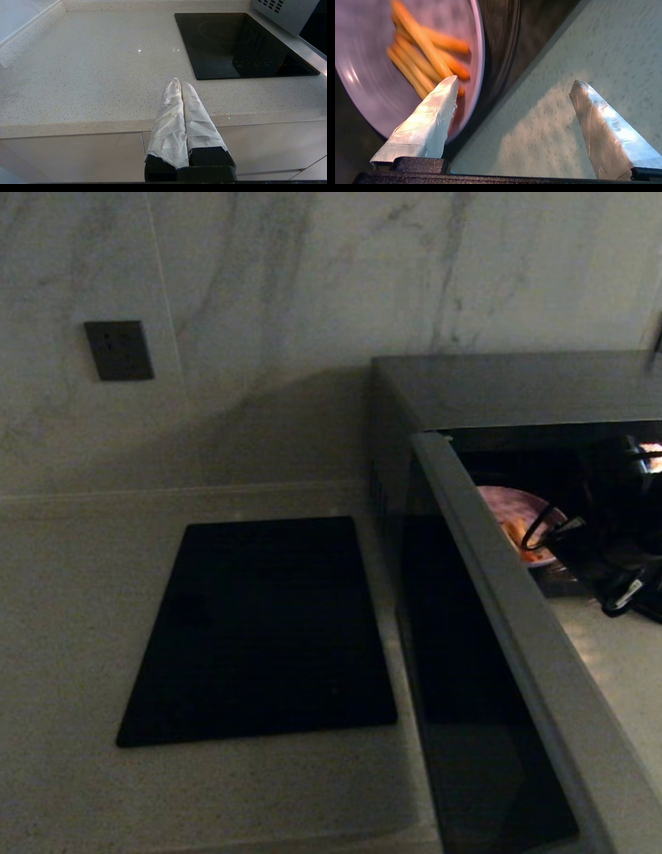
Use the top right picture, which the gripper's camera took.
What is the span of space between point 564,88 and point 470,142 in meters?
0.147

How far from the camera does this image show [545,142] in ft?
0.601

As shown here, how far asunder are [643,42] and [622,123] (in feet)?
0.284

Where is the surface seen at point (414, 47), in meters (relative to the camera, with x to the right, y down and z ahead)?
(-0.079, -0.042, 0.152)

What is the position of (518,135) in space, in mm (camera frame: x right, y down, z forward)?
(22, 52, 197)

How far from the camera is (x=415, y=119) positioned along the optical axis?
8.2 cm

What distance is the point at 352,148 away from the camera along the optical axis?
0.219m

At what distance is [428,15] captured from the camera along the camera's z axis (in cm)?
14.3

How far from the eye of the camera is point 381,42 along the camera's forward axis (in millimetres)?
188

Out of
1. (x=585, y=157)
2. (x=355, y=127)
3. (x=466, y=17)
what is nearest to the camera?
(x=466, y=17)

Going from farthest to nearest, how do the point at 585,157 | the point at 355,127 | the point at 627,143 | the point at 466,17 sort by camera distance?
1. the point at 355,127
2. the point at 585,157
3. the point at 466,17
4. the point at 627,143

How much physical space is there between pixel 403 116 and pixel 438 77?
8.0cm

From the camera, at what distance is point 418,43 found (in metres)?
0.140

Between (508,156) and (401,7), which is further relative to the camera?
(508,156)

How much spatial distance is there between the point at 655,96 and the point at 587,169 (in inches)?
3.59

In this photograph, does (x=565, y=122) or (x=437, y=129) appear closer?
(x=437, y=129)

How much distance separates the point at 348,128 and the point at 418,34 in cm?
19.3

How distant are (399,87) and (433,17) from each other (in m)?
0.098

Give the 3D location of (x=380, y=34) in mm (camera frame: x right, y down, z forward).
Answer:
(-136, -66, 186)

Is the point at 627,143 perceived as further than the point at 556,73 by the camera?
No

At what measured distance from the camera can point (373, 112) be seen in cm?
18.4

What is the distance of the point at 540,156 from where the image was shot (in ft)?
0.624

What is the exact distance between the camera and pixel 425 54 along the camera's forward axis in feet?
0.462
